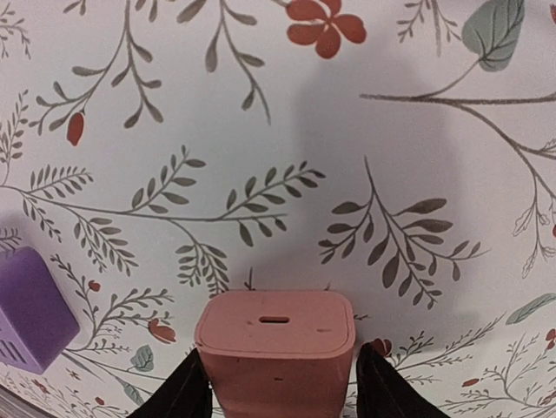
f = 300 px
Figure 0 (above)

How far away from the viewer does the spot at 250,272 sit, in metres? The spot at 250,272 appears at a camera distance of 0.088 m.
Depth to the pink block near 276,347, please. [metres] The camera sees the pink block near 276,347 at a depth of 0.069 m.
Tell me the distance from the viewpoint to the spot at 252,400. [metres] In this image, the depth of the spot at 252,400 is roughly 0.075 m.
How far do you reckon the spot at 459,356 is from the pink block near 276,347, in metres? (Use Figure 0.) The actual distance between the spot at 459,356 and the pink block near 276,347 is close to 0.082 m.
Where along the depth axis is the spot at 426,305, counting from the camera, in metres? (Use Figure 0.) The camera is separated from the spot at 426,305 by 0.086 m.
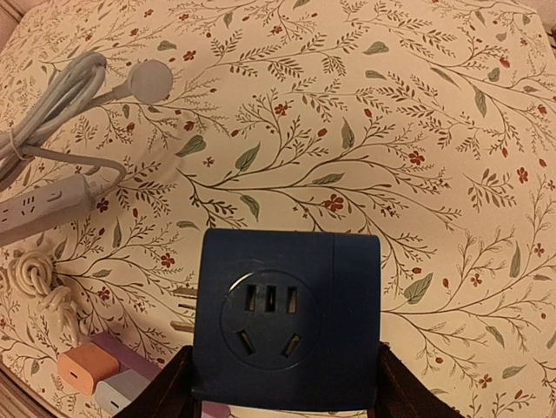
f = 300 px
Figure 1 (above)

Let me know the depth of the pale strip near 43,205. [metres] From the viewpoint of this photo, the pale strip near 43,205 is 0.251 m away.
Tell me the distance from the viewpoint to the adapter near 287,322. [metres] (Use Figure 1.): The adapter near 287,322 appears at a camera distance of 0.083 m.
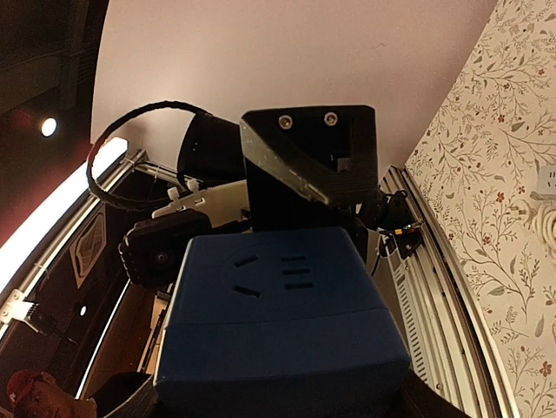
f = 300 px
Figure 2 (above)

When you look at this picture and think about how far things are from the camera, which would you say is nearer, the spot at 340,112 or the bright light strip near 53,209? Between the bright light strip near 53,209 and the spot at 340,112, the nearer to the camera turns out to be the spot at 340,112.
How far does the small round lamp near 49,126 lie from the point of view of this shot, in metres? The small round lamp near 49,126 lies at roughly 1.862 m from the camera.
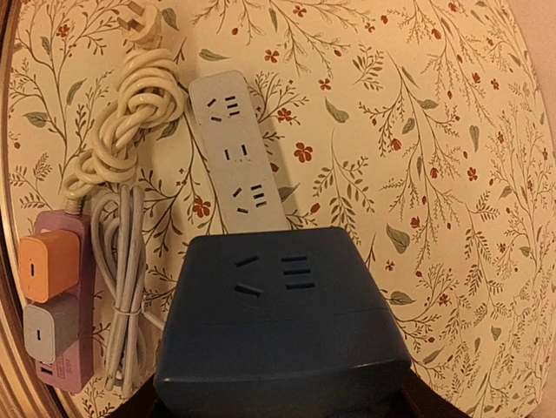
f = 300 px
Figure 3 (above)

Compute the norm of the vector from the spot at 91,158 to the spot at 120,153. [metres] The 3D distance between the spot at 91,158 and the spot at 120,153 comes to 0.033 m.
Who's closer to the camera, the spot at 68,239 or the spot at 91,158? Comparing the spot at 68,239 and the spot at 91,158, the smaller distance from the camera belongs to the spot at 68,239.
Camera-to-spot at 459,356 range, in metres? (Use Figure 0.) The distance from the camera to the spot at 459,356 is 0.094 m.
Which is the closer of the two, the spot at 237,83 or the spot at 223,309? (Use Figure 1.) Between the spot at 237,83 and the spot at 223,309, the one that comes first in depth is the spot at 223,309.
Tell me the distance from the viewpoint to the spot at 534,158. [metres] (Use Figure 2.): The picture puts the spot at 534,158 at a depth of 0.347 m.
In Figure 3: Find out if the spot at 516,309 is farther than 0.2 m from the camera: yes
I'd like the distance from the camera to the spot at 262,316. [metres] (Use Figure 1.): The range from the camera to the spot at 262,316 is 0.084 m.
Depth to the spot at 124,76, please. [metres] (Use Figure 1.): The camera sees the spot at 124,76 at a depth of 0.323 m.
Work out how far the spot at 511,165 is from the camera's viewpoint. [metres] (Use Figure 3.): The spot at 511,165 is at a depth of 0.300 m.
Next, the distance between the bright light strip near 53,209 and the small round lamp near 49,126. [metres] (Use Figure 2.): The Euclidean distance from the bright light strip near 53,209 to the small round lamp near 49,126 measures 2.063 m.
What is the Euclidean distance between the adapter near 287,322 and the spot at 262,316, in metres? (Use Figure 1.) The distance separating the adapter near 287,322 and the spot at 262,316 is roughly 0.008 m.
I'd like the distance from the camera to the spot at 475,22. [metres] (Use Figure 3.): Seen from the camera, the spot at 475,22 lies at a depth of 0.294 m.
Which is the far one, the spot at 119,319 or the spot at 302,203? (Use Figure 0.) Ranking the spot at 119,319 and the spot at 302,203 by depth, the farther comes out as the spot at 119,319.
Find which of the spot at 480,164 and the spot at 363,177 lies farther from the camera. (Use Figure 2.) For the spot at 480,164 versus the spot at 363,177, the deeper object is the spot at 480,164.
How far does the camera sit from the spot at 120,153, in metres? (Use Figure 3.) Measured from the camera, the spot at 120,153 is 0.198 m away.
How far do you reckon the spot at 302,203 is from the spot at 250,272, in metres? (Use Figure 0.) The spot at 250,272 lies at a distance from the spot at 302,203 of about 0.027 m.
